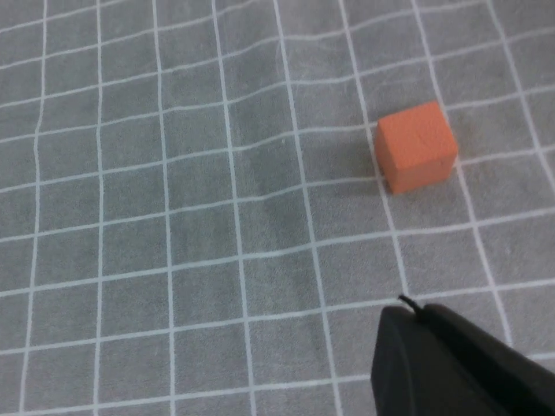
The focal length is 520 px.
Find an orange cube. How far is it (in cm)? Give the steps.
Location: (414, 139)
Endpoints: (378, 160), (453, 135)
Size in the image = sqrt((453 - 378)**2 + (160 - 135)**2) = 79 px
Actual size ~ 4.5 cm
Distance from the camera = focal length * actual size / size in the image = 520 * 4.5 / 79 = 29.6 cm
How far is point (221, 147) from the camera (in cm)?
36.8
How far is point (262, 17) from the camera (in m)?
0.40
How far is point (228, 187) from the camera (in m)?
0.36
